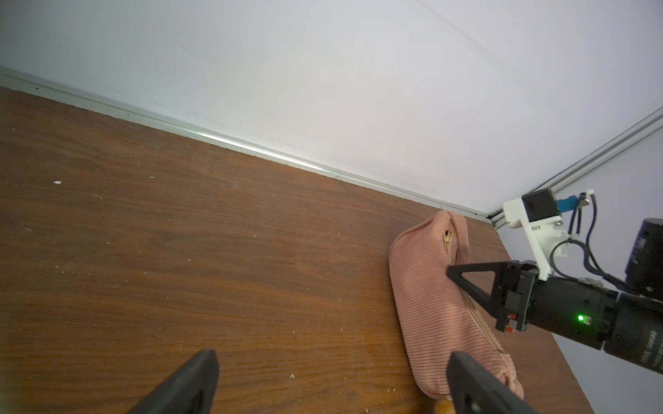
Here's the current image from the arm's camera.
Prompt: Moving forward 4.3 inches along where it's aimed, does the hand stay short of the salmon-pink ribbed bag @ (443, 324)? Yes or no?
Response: yes

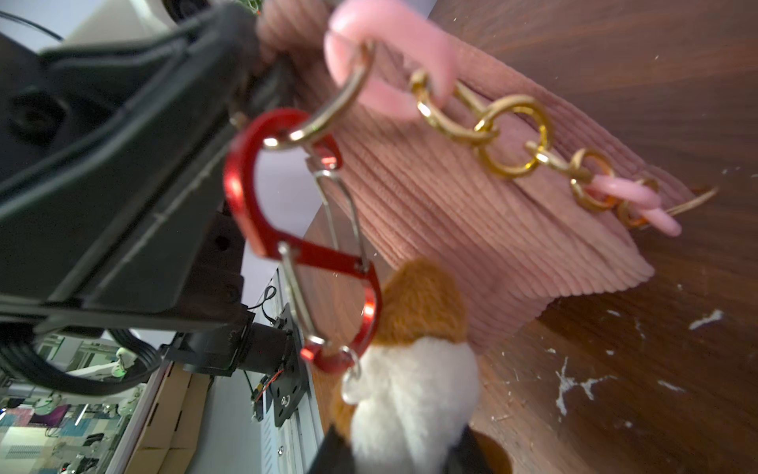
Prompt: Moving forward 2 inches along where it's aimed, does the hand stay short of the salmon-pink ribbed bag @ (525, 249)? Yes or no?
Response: no

